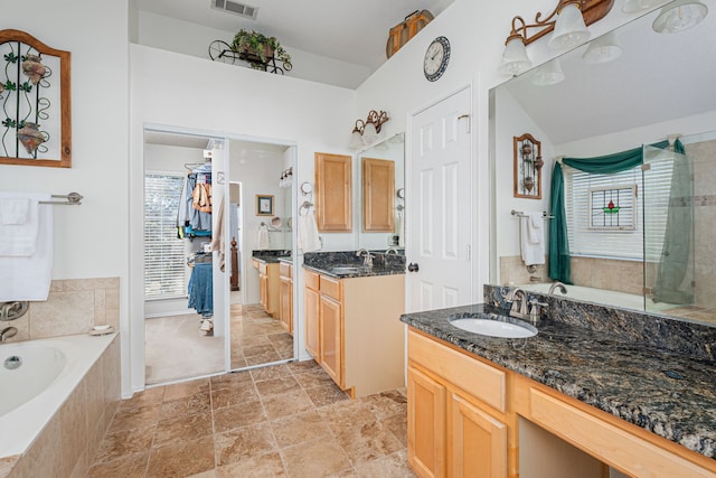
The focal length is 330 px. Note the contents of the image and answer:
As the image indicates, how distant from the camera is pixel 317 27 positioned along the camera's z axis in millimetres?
3145

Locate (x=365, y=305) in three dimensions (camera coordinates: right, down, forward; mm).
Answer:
(55, 501, 2494)

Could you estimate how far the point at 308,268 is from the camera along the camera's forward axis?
306cm

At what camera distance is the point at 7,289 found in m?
2.05

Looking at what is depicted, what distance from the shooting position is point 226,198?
2.91 m

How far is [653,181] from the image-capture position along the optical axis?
1.17m

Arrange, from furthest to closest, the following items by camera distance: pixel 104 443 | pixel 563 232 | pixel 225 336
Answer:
pixel 225 336, pixel 104 443, pixel 563 232

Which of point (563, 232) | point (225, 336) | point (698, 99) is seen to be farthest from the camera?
point (225, 336)

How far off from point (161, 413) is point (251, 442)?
78cm

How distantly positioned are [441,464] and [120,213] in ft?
8.61

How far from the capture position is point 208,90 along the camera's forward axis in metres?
2.79

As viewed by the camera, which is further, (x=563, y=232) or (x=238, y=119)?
(x=238, y=119)

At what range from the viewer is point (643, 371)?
94cm

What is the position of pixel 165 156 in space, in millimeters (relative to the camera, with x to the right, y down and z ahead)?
(-1631, -700, 2775)

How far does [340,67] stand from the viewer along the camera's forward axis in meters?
3.82

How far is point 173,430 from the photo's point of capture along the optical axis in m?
2.05

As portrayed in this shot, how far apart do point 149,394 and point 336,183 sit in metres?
2.35

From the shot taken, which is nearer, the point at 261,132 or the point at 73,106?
the point at 73,106

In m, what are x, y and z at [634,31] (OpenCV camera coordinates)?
(1.02, -0.76, 1.21)

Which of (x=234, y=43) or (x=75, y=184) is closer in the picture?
(x=75, y=184)

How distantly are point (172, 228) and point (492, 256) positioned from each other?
2.68m

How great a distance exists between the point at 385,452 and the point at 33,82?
3.24 metres

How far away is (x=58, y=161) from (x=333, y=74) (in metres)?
2.72
